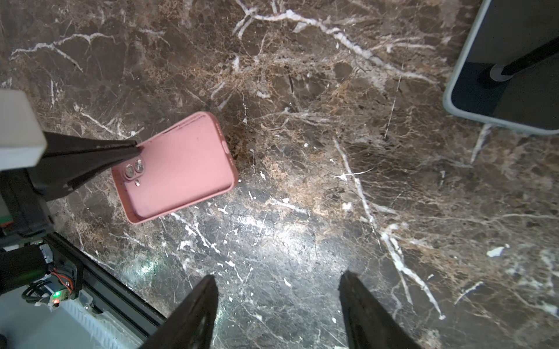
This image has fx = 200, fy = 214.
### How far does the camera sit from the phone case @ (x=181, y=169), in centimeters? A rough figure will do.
20 centimeters, roughly.

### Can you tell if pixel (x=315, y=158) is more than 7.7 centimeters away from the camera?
Yes

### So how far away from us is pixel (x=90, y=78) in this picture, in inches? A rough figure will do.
Roughly 12 inches from the viewpoint.

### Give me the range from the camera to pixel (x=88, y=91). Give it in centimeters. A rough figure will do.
Its depth is about 30 centimeters.

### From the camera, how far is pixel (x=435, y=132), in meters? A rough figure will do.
Roughly 0.16 meters from the viewpoint.

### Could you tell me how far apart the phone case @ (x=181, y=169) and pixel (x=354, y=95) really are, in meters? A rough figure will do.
Roughly 0.18 meters in a straight line.

